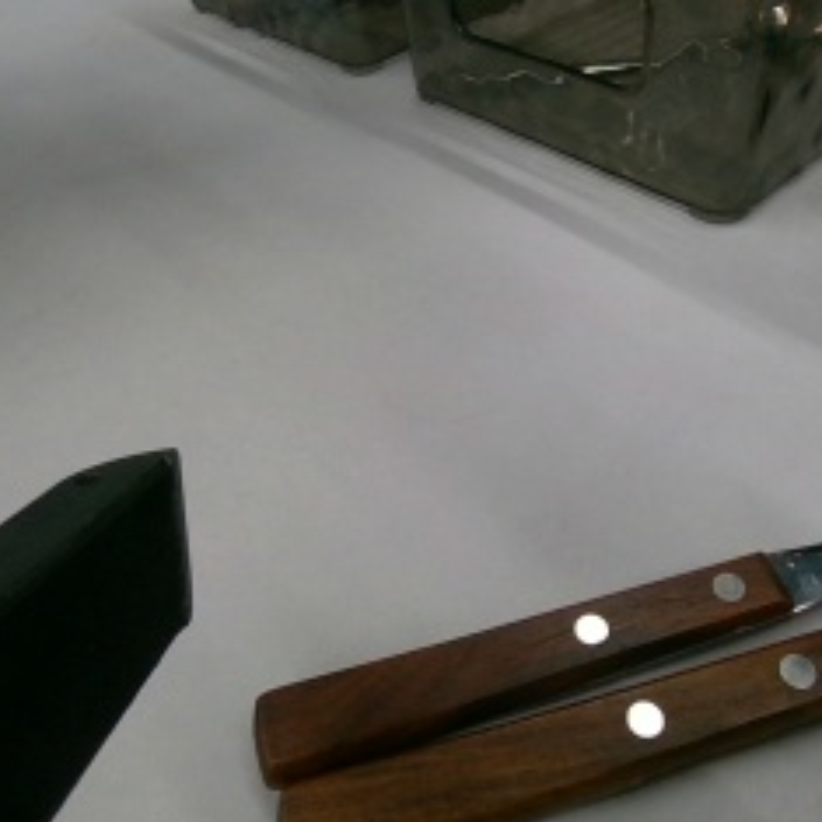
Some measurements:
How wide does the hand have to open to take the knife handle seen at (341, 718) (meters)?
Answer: 0.013 m
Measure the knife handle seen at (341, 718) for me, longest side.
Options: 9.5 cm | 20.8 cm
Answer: 9.5 cm
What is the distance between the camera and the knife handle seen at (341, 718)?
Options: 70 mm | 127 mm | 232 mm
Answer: 127 mm
